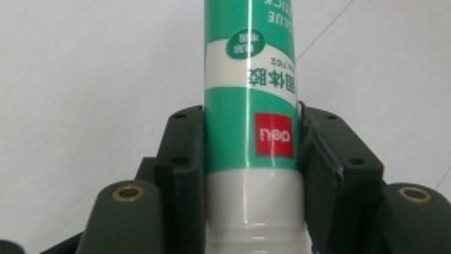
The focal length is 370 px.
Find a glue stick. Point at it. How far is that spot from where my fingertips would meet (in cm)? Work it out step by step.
Where the fingertips would meet: pixel (242, 158), depth ~ 10.8 cm
Glue stick: pixel (254, 195), depth ~ 7.8 cm
Forward = object depth - fingertip depth = 7.8 - 10.8 = -3.0 cm
Right of the fingertips ~ 0.1 cm
Down from the fingertips ~ 0.9 cm
Total distance = sqrt(forward**2 + right**2 + down**2) = sqrt((-3.0)**2 + 0.1**2 + 0.9**2) = 3.1 cm
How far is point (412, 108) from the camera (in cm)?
18.5
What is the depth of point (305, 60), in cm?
19.6
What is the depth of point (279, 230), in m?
0.078
